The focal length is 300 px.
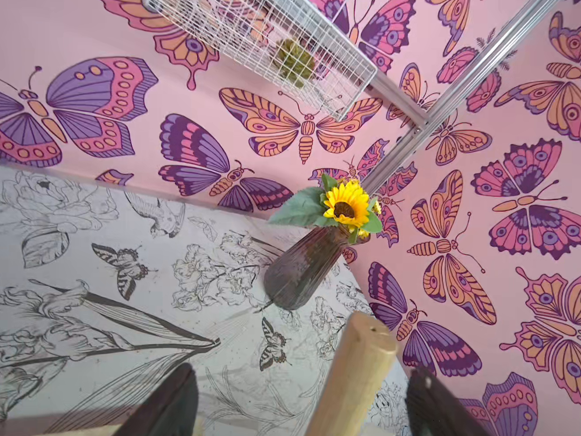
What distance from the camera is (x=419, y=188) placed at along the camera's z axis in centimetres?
78.3

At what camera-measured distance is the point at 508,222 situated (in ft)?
2.026

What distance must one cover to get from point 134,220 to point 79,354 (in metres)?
0.224

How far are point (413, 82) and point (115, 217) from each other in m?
0.670

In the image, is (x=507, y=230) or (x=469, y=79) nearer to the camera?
(x=507, y=230)

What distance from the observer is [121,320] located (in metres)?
0.411

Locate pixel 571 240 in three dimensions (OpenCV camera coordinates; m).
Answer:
(0.531, 0.039, 0.537)

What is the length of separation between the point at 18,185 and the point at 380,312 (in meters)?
0.793

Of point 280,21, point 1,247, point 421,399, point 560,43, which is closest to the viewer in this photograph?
point 421,399

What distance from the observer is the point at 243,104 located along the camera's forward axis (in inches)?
22.12

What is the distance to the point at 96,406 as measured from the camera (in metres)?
0.339

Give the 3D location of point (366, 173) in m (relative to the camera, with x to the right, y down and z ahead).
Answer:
(0.225, -0.123, 0.866)

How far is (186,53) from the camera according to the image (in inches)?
18.22

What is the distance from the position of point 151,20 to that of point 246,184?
35.4 cm

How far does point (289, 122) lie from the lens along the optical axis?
2.071 feet

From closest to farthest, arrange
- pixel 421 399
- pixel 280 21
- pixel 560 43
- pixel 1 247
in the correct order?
pixel 421 399
pixel 1 247
pixel 280 21
pixel 560 43

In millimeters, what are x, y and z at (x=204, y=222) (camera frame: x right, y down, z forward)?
(-178, 8, 628)

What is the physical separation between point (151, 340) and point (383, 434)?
332mm

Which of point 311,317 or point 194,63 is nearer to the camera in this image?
point 194,63

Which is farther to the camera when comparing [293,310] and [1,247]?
[293,310]

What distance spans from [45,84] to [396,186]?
0.769 m

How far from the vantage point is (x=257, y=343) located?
515mm

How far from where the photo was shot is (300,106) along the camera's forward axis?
0.611 m
